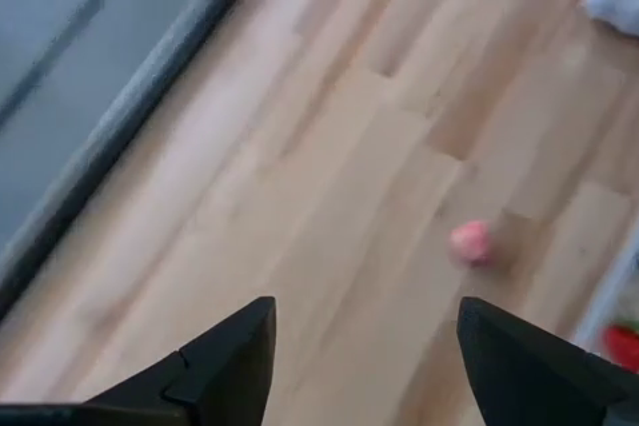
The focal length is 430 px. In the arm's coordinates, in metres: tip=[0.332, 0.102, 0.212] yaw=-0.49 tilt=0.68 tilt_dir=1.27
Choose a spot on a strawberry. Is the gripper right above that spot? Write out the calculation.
Strawberry: at (631, 335)
Spot straight below the gripper: (398, 364)
Error right in the picture ~ 0.149 m
Error up in the picture ~ 0.015 m
Picture right, in the arm's axes = (cos(yaw), sin(yaw)) = (cos(-0.49), sin(-0.49)) = (0.882, -0.471)
Picture up, in the arm's axes = (-sin(yaw), cos(yaw)) = (0.471, 0.882)
Move = error right * picture right + error up * picture up = 0.149 * (0.882, -0.471) + 0.015 * (0.471, 0.882) = (0.138, -0.057) m
Goal = tip + move = (0.332, 0.102) + (0.138, -0.057) = (0.470, 0.045) m
Length of the move = sqrt(0.138**2 + (-0.057)**2) = 0.149 m
Lined up (within 0.02 m)? 0.149 >= 0.02, so no
